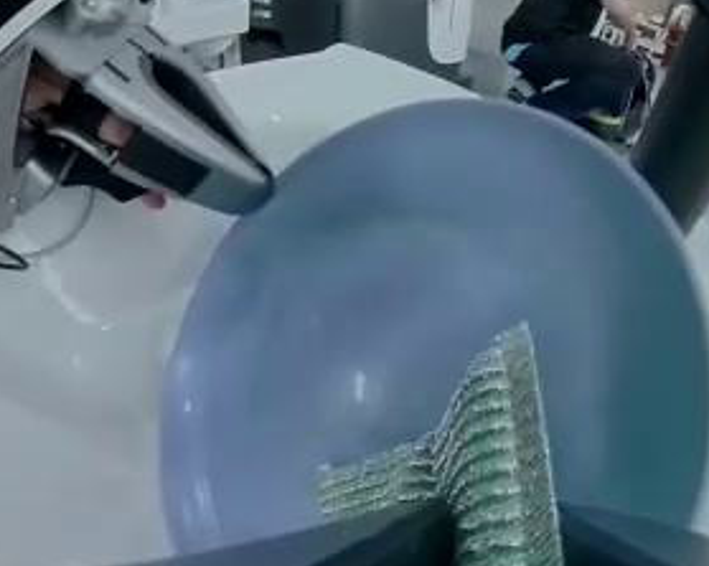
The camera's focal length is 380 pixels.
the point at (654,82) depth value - 127.5 centimeters.
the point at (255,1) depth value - 105.3 centimeters.
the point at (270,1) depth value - 101.9 centimeters.
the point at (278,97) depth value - 30.7 centimeters.
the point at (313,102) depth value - 29.6 centimeters.
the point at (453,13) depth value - 109.7 centimeters.
